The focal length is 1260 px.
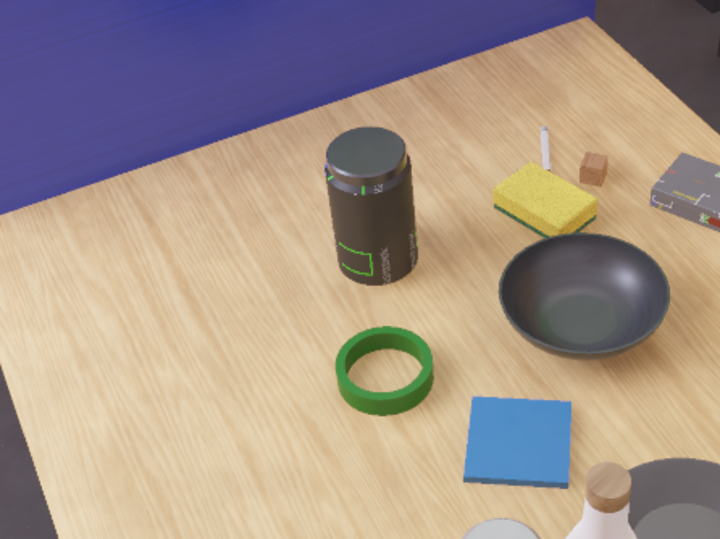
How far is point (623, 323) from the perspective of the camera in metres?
1.241

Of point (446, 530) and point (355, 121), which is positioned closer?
point (446, 530)

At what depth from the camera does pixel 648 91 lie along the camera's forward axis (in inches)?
59.61

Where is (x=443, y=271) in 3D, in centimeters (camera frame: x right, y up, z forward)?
(8.8, -0.3, 132.3)

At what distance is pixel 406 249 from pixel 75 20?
42.7 centimetres

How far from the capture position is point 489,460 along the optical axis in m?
1.130

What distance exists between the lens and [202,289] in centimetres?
133.6

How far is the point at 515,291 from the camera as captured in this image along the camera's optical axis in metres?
1.261

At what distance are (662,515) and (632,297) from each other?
257 mm

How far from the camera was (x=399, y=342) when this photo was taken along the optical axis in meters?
1.240

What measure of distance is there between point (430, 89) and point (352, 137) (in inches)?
12.94

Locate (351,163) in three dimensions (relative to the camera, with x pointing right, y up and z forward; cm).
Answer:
(-0.9, 10.3, 122.5)

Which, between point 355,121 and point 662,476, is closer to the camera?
point 662,476

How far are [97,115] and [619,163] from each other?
1.940ft

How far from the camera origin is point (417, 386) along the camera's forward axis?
3.877 feet

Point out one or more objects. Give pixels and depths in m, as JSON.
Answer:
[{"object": "tile", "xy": [519, 442], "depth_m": 1.142}, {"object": "bowl", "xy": [583, 296], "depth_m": 1.274}]

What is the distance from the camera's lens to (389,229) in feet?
4.130
